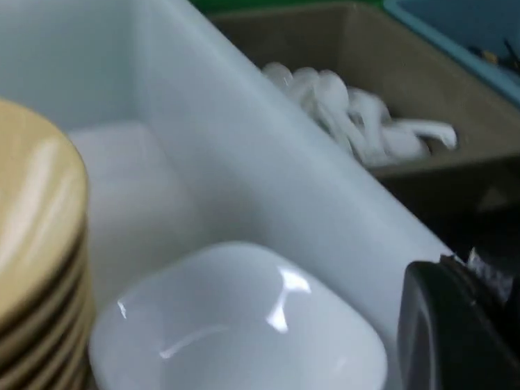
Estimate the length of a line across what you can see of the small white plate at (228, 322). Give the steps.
Real span ≈ 13.3 cm
Opposite edges: (99, 316), (360, 316)
Span in pixels = 360 − 99 = 261 px
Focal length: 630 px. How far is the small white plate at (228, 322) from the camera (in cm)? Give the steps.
Depth = focal length × real span / span in pixels = 630 × 13.3 / 261 = 32.1 cm
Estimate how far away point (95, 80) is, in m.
0.676
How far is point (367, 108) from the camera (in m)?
0.628
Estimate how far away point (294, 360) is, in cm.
31.9
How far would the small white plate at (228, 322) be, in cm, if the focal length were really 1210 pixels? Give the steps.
Depth = focal length × real span / span in pixels = 1210 × 13.3 / 261 = 61.7 cm
